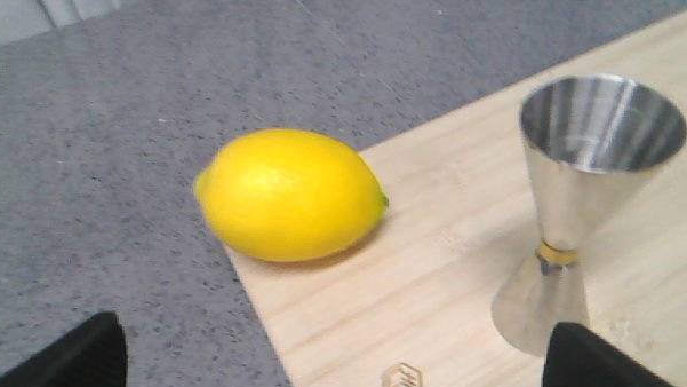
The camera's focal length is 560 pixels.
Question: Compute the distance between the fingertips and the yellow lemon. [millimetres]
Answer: 136

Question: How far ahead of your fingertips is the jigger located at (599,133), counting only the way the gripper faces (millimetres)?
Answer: 85

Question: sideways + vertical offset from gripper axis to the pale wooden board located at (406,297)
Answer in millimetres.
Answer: 34 to the right, 66 down

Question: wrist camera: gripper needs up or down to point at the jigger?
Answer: up

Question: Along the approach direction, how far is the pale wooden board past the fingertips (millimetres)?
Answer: 136

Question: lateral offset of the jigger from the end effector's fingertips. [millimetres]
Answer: 88 to the right

